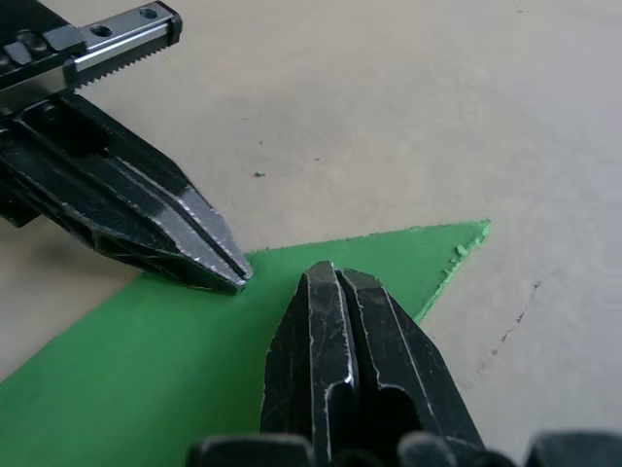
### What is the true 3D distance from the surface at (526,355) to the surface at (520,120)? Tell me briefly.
Around 3.7 inches.

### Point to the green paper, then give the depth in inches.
(145,360), 4.0 inches

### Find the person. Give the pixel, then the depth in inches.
I can't find the person in this picture.

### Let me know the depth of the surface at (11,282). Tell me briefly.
4.9 inches.

